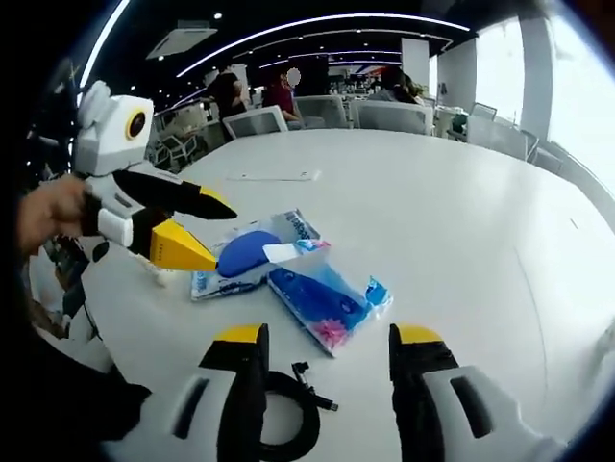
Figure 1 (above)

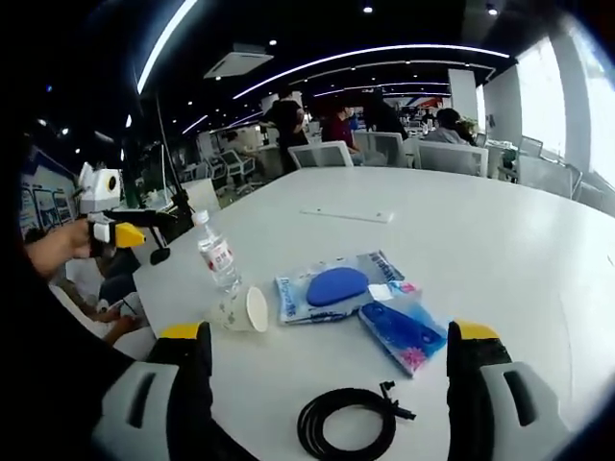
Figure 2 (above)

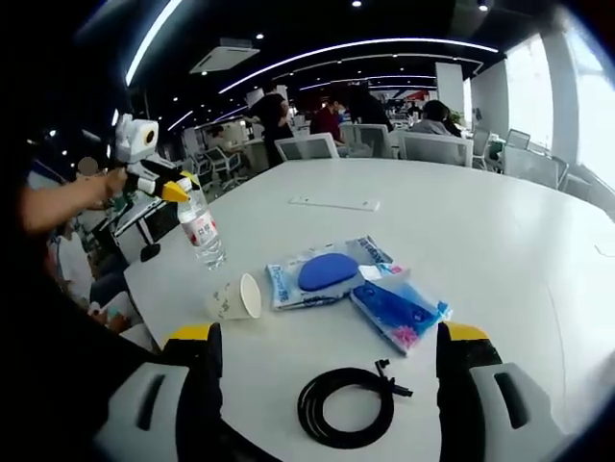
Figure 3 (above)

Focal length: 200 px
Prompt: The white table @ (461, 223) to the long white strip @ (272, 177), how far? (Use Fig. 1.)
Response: 0.502 meters.

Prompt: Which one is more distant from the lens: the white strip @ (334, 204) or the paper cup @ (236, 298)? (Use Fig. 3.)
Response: The white strip.

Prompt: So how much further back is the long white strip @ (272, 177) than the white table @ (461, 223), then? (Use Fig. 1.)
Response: 0.217 meters.

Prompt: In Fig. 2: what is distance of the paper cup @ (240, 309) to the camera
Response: 0.287 meters.

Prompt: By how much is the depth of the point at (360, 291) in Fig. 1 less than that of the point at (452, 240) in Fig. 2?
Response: 0.175 meters.

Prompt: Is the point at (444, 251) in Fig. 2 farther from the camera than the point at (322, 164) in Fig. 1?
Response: No.

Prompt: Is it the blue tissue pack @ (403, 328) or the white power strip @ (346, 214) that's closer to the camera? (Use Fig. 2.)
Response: The blue tissue pack.

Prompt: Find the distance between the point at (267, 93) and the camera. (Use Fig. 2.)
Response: 4.560 meters.

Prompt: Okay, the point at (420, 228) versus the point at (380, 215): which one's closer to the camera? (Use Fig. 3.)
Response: The point at (420, 228).

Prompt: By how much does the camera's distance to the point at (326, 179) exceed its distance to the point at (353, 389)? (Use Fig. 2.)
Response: 0.860 meters.

